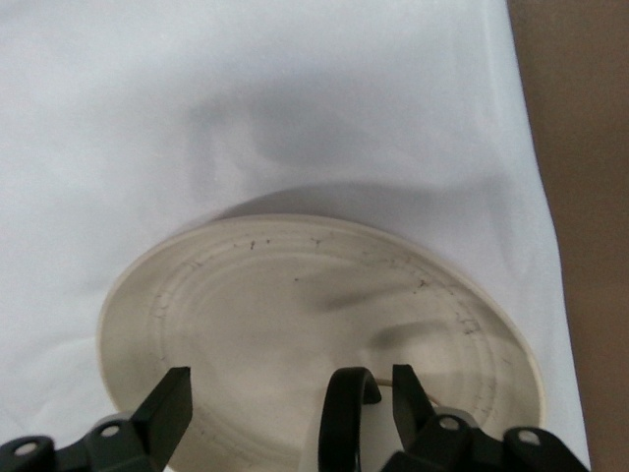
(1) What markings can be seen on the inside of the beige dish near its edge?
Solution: Small dark specks and crack-like lines
(2) What's the as-the-crow-flies distance from the gray plate at (296, 325) to pixel (461, 69)? I need it in inches.
Solution: 5.7 inches.
(3) please estimate depth for pixel (461, 69)
I need it in inches.
Solution: 5.6 inches.
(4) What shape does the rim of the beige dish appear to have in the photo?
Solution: The rim of the beige dish appears oval.
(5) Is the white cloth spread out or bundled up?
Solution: Spread out
(6) Depth reading at pixel (502, 53)? I need it in inches.
Solution: 5.5 inches.
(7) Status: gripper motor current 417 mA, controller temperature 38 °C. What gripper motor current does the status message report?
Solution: The reported gripper motor current is 417 mA.
